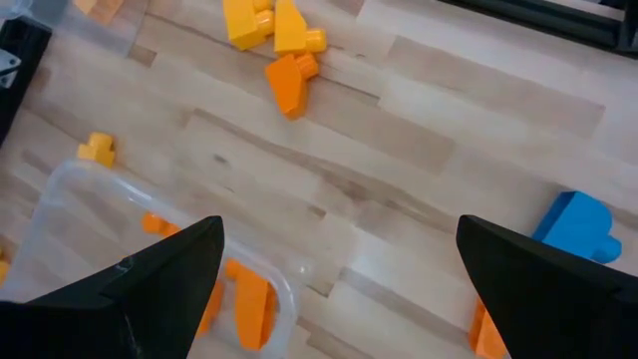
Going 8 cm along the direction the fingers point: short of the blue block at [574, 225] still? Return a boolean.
True
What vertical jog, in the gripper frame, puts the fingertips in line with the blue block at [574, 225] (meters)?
Down: 0.086 m
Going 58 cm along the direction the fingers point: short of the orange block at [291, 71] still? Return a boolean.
False
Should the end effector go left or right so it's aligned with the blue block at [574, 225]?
Right
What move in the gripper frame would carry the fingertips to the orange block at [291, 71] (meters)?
Left: 0.041 m; up: 0.039 m; forward: 0.291 m
